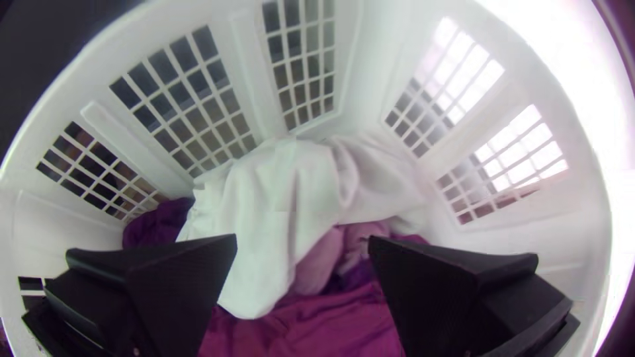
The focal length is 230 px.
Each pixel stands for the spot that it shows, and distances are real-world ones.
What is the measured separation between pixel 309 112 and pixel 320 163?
0.158 metres

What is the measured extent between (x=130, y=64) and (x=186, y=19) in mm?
57

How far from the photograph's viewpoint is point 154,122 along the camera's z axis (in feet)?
0.613

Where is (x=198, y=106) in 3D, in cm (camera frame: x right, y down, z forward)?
(-10.5, -7.8, 20.6)

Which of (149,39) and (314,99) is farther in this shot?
(314,99)

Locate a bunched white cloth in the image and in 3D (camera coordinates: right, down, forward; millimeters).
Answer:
(270,219), at (-23, 27, 170)

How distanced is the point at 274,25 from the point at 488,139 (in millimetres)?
251

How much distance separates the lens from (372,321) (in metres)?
0.171

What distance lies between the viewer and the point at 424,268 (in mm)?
63

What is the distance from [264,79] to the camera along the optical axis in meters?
0.224

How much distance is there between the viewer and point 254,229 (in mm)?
171

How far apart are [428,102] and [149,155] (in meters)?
0.333

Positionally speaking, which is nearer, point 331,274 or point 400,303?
point 400,303

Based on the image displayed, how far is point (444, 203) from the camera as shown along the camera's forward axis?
28.8 centimetres

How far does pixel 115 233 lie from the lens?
0.773ft

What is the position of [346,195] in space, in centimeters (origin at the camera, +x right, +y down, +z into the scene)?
(3.6, 1.0, 17.8)

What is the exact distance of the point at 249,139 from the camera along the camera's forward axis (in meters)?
0.288

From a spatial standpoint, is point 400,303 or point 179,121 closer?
point 400,303
